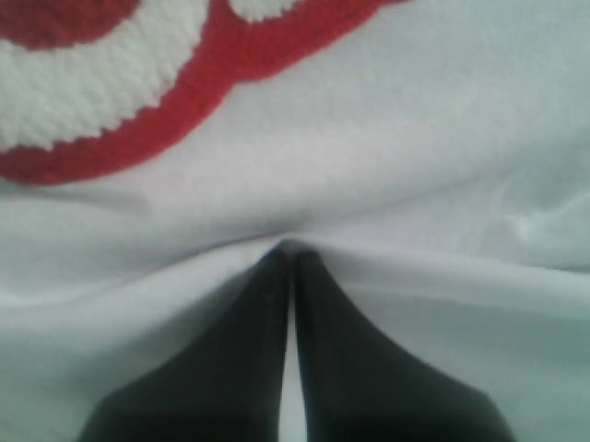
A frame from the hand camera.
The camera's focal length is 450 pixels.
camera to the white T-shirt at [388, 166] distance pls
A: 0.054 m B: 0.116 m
B
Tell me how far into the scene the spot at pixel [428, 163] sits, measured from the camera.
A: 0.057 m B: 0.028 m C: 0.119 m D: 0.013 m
C
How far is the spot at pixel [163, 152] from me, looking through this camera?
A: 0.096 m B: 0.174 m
A
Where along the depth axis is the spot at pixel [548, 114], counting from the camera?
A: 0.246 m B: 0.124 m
B
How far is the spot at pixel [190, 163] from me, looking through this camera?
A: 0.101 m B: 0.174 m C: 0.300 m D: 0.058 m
A
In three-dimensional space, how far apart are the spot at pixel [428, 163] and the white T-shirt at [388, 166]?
0.011 m.
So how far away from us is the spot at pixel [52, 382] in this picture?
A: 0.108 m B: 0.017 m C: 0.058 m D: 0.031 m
A
